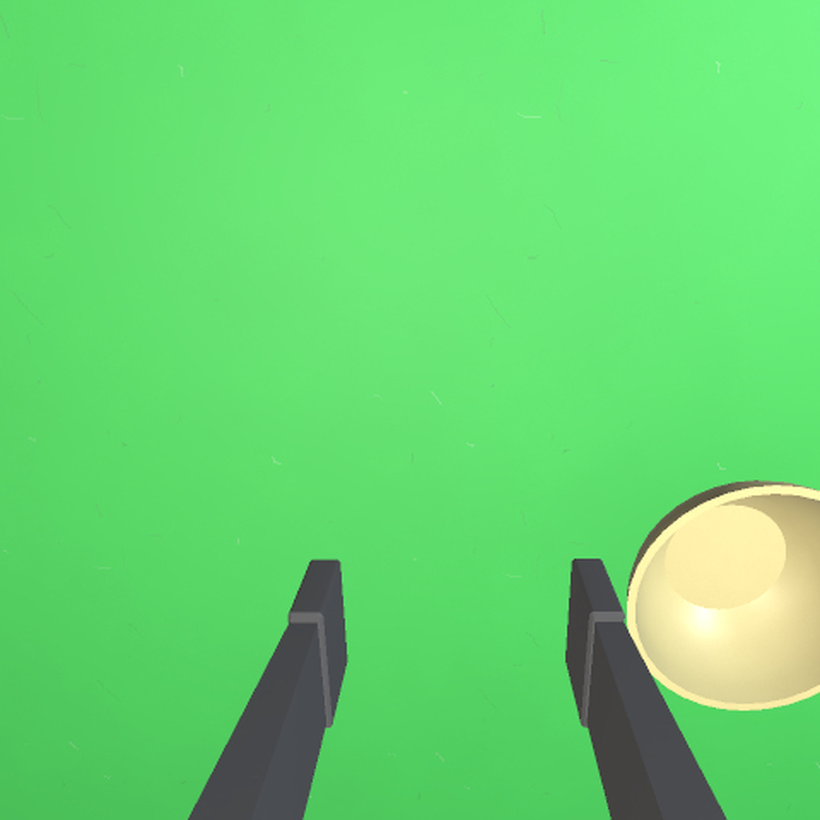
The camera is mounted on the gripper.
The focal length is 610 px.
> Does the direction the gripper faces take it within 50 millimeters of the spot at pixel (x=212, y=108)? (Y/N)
N
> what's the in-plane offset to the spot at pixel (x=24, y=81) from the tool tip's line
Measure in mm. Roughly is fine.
Left: 142 millimeters, up: 105 millimeters
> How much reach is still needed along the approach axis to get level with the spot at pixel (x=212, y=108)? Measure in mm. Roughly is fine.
134 millimeters
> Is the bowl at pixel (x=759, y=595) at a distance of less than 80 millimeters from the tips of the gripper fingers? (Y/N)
N
